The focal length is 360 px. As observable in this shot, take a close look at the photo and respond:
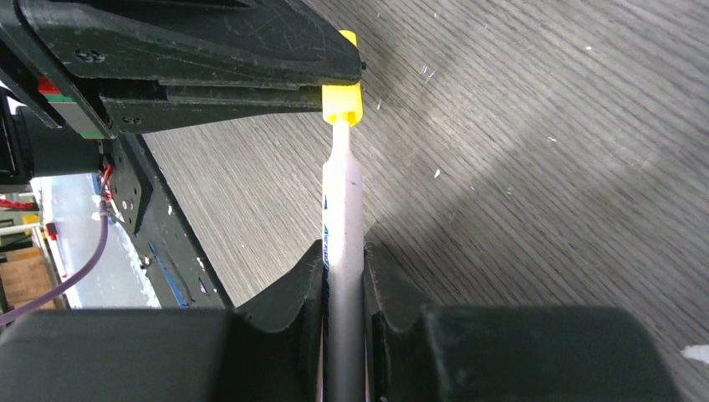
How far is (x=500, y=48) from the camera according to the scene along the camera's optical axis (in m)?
0.10

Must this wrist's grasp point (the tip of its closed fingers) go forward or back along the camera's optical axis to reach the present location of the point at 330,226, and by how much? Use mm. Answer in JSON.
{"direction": "back", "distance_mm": 43}

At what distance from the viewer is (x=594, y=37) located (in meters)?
0.09

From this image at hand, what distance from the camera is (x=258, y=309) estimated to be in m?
0.08

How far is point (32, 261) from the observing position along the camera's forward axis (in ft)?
10.86

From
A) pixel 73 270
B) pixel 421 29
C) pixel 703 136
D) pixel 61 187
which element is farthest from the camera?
pixel 73 270

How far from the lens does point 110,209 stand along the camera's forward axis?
1.282ft

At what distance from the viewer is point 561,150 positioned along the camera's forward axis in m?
0.10

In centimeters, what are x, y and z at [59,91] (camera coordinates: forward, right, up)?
(10.3, -8.3, 3.3)

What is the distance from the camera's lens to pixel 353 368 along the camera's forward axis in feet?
0.32

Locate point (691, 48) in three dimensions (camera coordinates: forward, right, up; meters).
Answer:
(0.078, 0.074, 0.034)

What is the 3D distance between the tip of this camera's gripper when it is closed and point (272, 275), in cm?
7.2

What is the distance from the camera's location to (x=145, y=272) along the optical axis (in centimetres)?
34.9

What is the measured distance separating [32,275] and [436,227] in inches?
168.77

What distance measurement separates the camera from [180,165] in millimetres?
267

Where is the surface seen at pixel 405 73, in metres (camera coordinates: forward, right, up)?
(0.127, 0.020, 0.046)

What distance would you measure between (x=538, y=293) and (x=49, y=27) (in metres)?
0.14

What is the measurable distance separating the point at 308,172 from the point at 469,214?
0.263 ft

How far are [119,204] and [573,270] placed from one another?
1.252 feet

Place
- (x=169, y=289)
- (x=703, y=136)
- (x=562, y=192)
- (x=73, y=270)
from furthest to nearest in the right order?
(x=73, y=270) → (x=169, y=289) → (x=562, y=192) → (x=703, y=136)

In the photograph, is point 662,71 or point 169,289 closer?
point 662,71

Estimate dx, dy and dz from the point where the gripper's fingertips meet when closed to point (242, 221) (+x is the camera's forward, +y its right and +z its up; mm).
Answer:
(69, -62, 8)

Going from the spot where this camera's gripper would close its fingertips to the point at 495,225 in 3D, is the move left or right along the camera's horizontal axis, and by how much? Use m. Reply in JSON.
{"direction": "right", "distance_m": 0.049}

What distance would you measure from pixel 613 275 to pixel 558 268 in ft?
0.04

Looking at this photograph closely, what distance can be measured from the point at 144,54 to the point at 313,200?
94 millimetres

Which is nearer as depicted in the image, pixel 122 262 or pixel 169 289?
pixel 169 289
